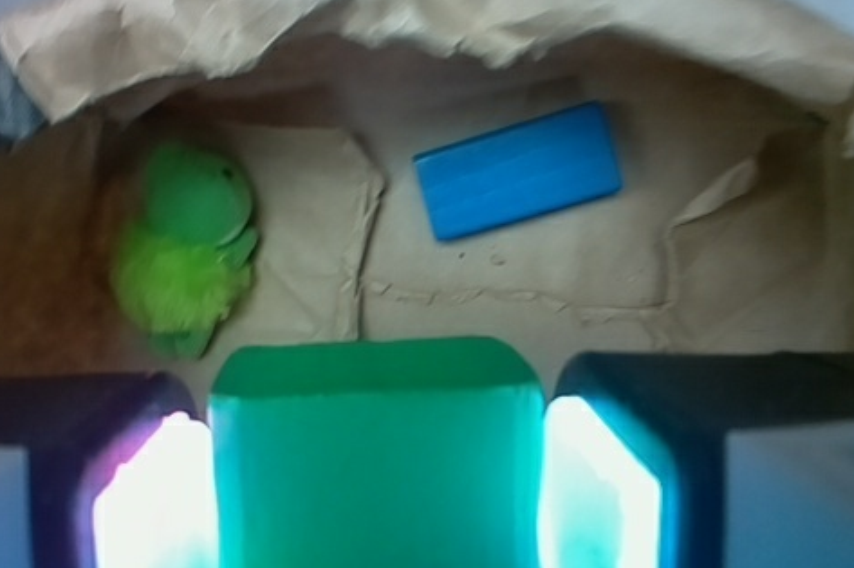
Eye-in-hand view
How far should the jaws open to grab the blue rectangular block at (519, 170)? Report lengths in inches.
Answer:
1.2 inches
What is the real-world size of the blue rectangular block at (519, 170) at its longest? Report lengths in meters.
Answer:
0.062 meters
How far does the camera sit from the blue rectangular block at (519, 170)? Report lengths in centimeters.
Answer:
19.3 centimeters
